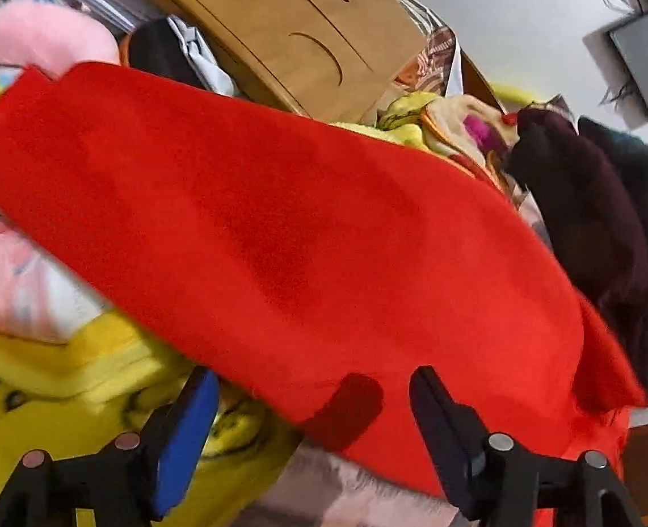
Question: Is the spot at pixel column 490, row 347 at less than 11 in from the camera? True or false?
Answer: true

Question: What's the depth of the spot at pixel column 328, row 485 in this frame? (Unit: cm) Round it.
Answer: approx. 11 cm

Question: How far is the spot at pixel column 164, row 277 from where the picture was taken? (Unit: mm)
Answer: approx. 110 mm

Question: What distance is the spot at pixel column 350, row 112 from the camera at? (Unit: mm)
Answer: approx. 298 mm

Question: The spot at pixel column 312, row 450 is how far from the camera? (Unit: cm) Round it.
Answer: approx. 12 cm

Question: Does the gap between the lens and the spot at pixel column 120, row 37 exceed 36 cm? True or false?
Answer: false

